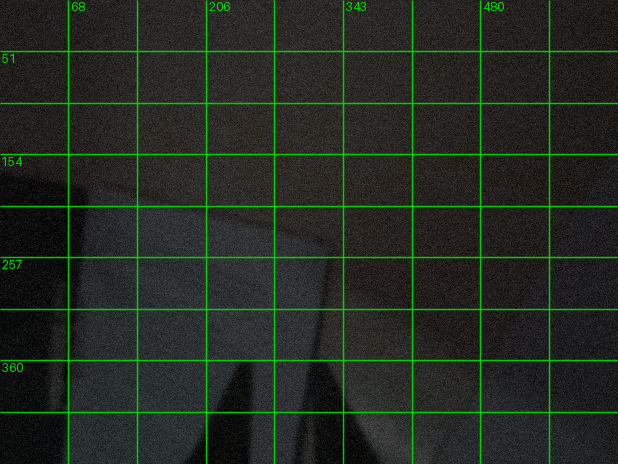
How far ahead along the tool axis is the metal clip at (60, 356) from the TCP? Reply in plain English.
Counting only the direction the gripper points, the metal clip at (60, 356) is ahead of the jaw tips by 9.1 centimeters.
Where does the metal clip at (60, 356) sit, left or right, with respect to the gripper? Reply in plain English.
For alignment with the metal clip at (60, 356), the direction of travel is left.
